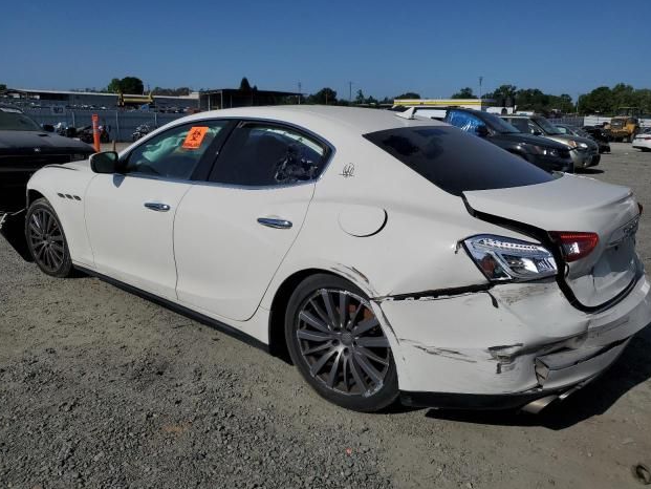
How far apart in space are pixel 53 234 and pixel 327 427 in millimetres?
3173

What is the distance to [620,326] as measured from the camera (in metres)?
2.62

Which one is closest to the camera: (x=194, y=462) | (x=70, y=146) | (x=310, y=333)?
(x=194, y=462)

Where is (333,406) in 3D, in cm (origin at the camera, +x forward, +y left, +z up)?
(297, -4, -85)

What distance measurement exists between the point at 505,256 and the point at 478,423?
983 mm

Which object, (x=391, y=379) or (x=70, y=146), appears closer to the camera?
(x=391, y=379)

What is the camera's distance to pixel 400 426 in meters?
2.80

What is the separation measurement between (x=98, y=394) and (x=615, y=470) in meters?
2.58

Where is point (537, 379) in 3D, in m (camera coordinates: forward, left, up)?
(2.38, -0.90, -0.57)

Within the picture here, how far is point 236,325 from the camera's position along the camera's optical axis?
10.7 ft

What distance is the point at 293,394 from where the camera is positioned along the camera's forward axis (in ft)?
10.1

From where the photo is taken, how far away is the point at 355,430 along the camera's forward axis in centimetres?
275

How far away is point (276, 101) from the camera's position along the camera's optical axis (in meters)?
24.2

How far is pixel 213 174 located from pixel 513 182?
1.73 meters

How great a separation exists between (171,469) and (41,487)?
52 centimetres

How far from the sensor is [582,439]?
2700mm

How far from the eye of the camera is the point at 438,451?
2619 mm

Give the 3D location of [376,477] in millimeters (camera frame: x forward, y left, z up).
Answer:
(2428, -222, -1008)

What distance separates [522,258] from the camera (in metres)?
2.35

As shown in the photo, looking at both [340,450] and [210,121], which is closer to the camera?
[340,450]

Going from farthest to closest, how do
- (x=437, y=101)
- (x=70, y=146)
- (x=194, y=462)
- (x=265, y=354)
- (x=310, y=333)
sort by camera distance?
(x=437, y=101)
(x=70, y=146)
(x=265, y=354)
(x=310, y=333)
(x=194, y=462)

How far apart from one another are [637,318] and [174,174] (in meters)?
2.81

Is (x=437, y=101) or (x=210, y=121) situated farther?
(x=437, y=101)
